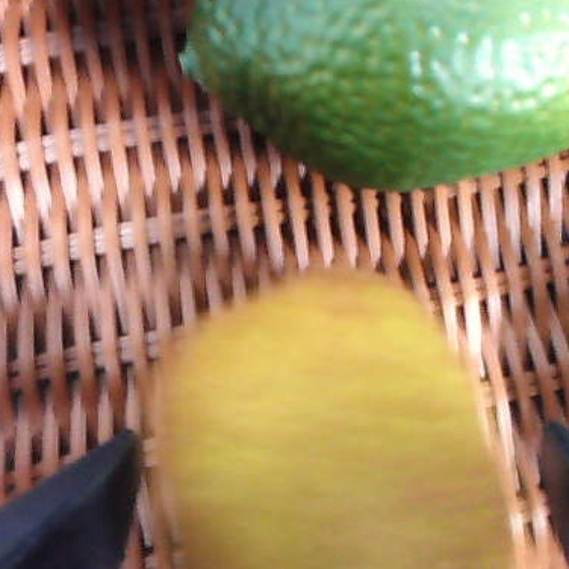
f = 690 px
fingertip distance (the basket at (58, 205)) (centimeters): 8
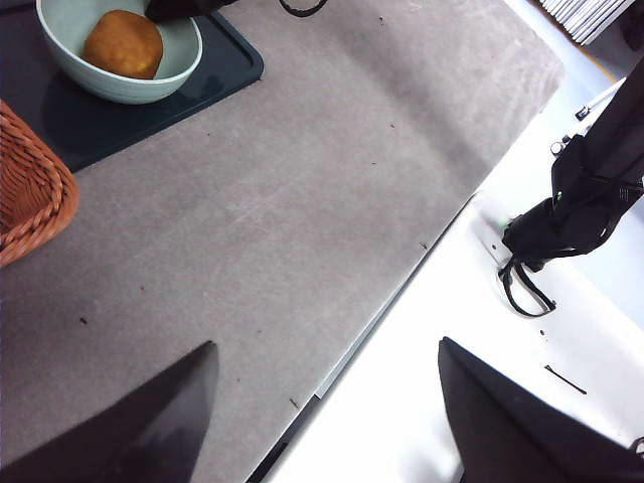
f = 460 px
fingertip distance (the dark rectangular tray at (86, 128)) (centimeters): 34
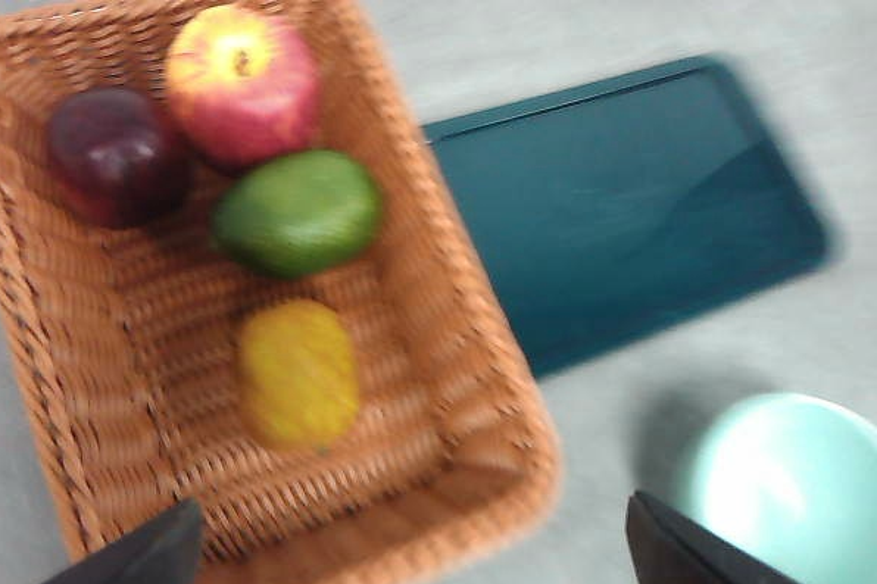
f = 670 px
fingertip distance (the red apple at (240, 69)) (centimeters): 25
